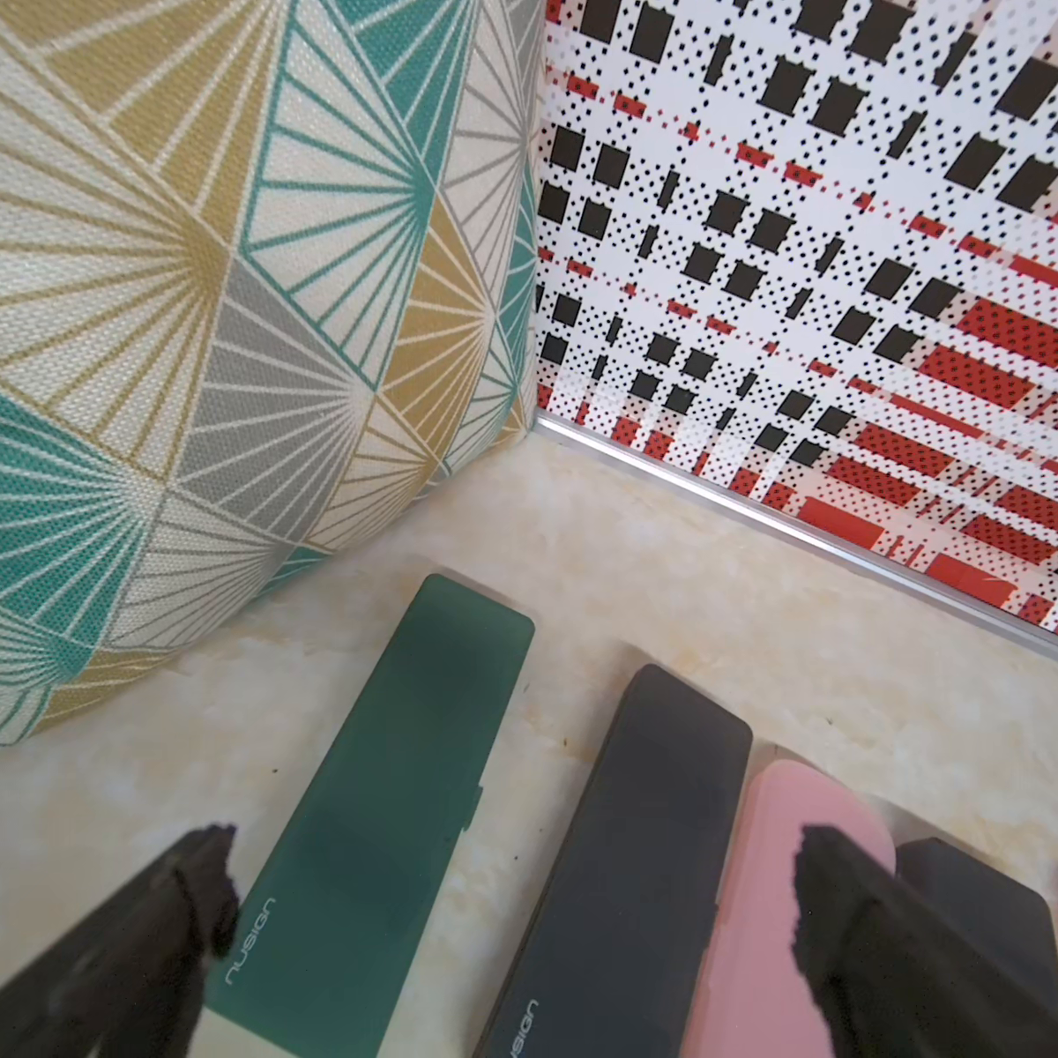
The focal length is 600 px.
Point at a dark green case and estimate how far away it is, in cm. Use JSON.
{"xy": [308, 982], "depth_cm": 22.0}
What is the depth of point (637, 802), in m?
0.284
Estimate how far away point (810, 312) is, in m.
0.403
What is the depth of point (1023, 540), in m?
0.463
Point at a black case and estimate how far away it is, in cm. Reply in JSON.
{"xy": [596, 994], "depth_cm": 23.5}
